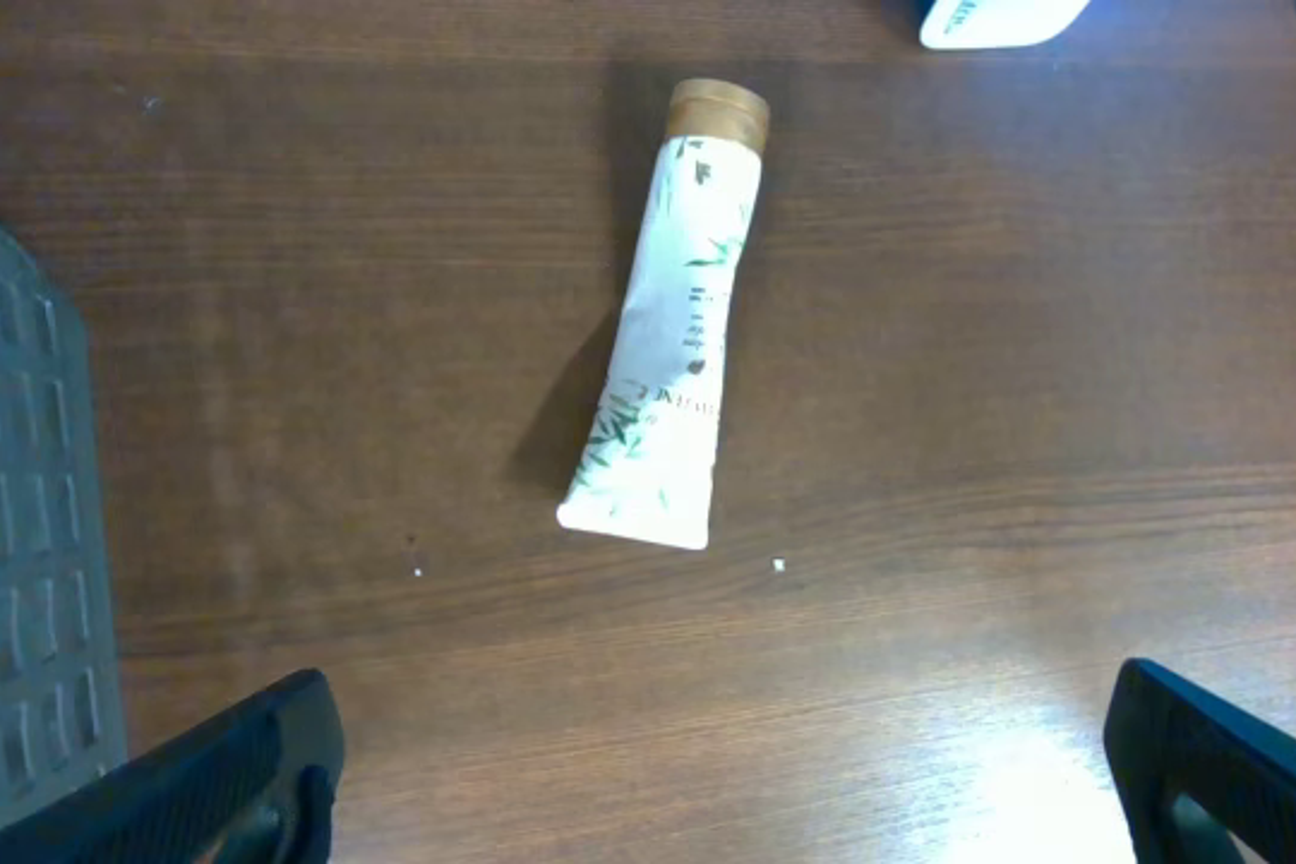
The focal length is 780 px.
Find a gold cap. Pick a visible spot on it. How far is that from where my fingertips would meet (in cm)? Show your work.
Where the fingertips would meet: at (722, 709), depth ≈ 9.5 cm
Gold cap: at (718, 109), depth ≈ 34.9 cm
Forward = object depth − fingertip depth = 34.9 − 9.5 = 25.4 cm
Right of the fingertips ≈ -0.4 cm
Down from the fingertips ≈ -17.9 cm
Total distance = √(forward² + right² + down²) = √(25.4² + (-0.4)² + (-17.9)²) = 31.1 cm
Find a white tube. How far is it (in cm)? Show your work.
Location: (639, 495)
Opposite edges: (630, 536), (709, 82)
Apparent size = √((709 − 630)² + (536 − 82)²) = 461 px
Actual size ≈ 20.9 cm
Distance = focal length × actual size ÷ apparent size = 780 × 20.9 ÷ 461 = 35.4 cm
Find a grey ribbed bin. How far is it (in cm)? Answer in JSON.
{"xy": [42, 716], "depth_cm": 25.5}
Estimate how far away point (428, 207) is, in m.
0.368
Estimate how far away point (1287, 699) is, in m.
0.459
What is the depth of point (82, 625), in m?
0.289
